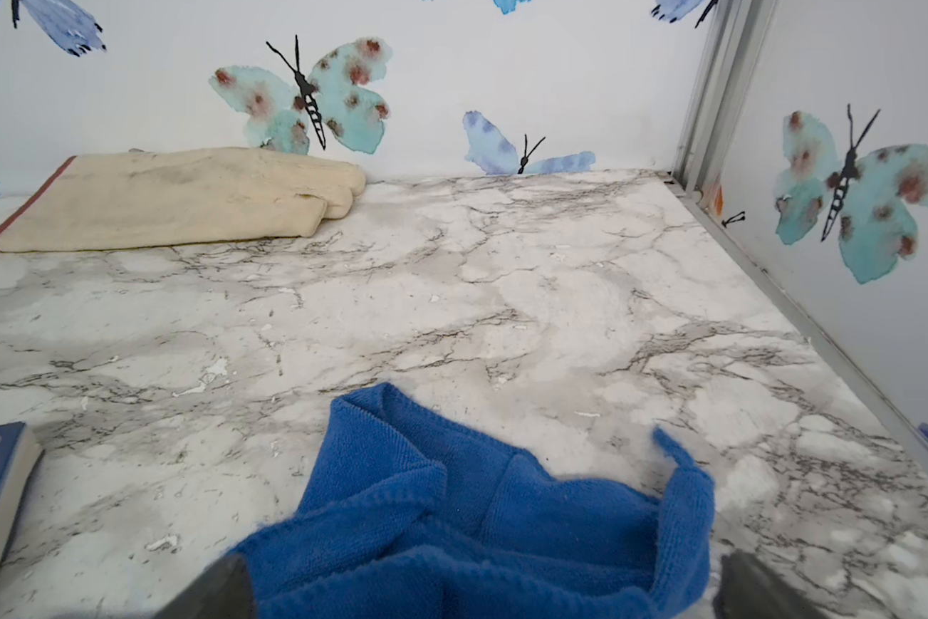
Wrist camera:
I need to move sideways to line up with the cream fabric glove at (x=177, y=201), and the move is 225 mm left.
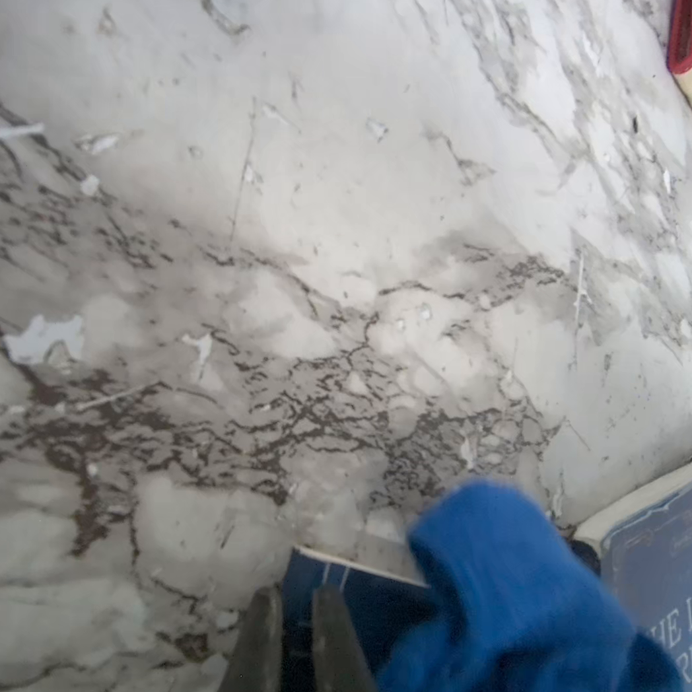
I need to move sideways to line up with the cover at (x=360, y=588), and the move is 16 mm right.
